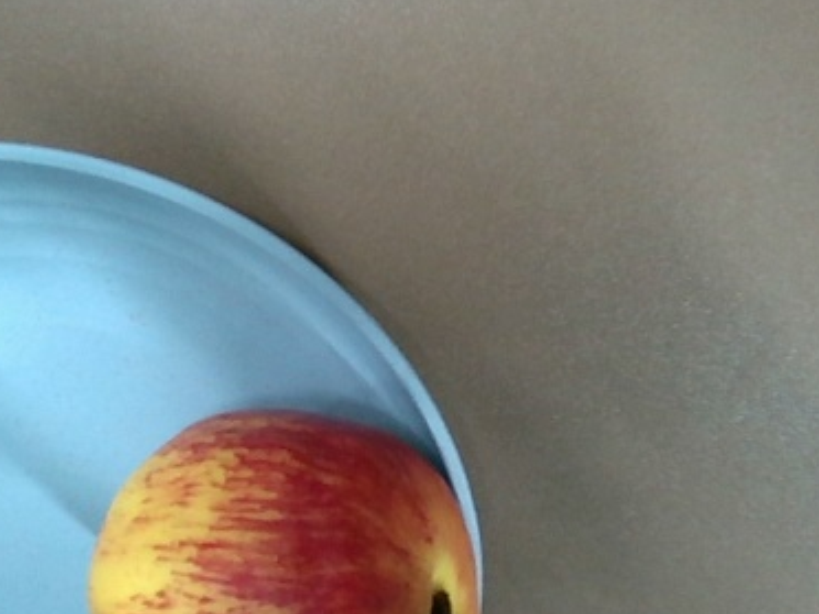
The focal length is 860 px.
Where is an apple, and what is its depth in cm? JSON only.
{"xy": [280, 601], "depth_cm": 13.3}
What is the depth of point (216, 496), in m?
0.140
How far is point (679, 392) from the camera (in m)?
0.197
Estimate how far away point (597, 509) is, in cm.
20.9
